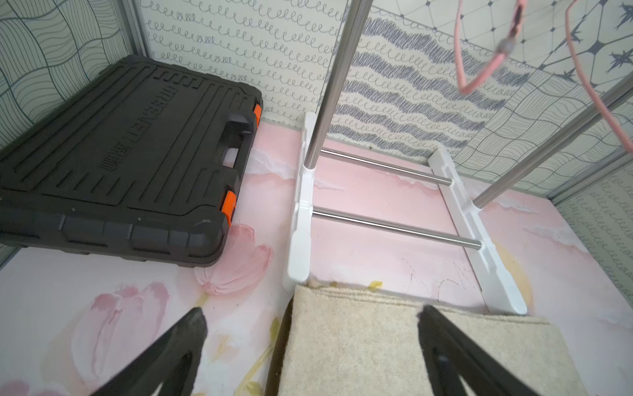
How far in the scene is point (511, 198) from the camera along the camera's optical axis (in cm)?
63.1

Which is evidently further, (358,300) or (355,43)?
(358,300)

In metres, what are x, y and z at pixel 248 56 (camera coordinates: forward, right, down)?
(0.457, -0.133, -0.265)

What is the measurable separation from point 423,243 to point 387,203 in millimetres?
102

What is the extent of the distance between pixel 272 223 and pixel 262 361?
0.186 meters

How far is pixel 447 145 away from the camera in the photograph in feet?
1.975

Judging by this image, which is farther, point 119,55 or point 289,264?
point 119,55

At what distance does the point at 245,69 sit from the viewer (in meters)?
0.476

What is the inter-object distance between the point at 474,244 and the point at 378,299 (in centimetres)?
24.7

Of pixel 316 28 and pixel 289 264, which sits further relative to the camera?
pixel 316 28

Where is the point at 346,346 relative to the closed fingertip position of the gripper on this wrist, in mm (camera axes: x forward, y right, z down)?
(184, 42, 130)

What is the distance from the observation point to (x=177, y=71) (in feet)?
1.443

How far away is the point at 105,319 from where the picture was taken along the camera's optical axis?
0.257m

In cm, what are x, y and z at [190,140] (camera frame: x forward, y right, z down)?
(35.1, -19.4, -7.8)

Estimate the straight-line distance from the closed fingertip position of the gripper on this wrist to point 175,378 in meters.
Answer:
0.053

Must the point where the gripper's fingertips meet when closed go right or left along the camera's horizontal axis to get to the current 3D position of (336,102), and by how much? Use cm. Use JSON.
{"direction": "right", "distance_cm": 3.3}

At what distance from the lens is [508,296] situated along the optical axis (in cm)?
36.9

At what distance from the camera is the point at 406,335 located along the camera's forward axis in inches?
11.98

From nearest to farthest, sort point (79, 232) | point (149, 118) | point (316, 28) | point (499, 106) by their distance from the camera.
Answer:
point (79, 232) < point (149, 118) < point (316, 28) < point (499, 106)

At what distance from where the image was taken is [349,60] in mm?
274

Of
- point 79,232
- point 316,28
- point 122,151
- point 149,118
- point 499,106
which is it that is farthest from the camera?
point 499,106

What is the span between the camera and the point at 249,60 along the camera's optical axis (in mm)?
463

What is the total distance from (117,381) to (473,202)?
56.9 cm

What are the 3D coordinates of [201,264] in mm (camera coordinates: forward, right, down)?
(280, -141, 84)

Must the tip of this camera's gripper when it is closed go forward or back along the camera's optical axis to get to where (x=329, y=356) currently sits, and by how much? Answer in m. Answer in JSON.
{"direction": "forward", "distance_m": 0.171}

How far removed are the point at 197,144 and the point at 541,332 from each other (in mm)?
598

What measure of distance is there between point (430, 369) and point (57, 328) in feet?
1.215
